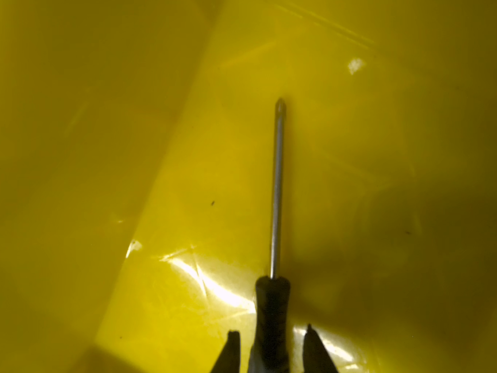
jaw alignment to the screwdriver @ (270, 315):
left: 0.3 centimeters, up: 0.5 centimeters
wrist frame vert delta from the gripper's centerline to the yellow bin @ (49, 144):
up: 7.2 centimeters
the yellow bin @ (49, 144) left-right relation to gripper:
left
